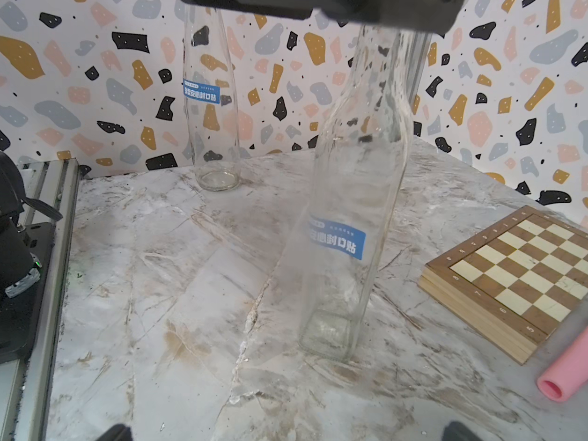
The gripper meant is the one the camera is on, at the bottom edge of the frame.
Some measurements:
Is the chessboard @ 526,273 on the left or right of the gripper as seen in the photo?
right
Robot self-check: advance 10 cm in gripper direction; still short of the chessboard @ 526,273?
Yes
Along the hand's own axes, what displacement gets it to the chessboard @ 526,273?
Right 26.0 cm, down 7.8 cm and forward 24.3 cm
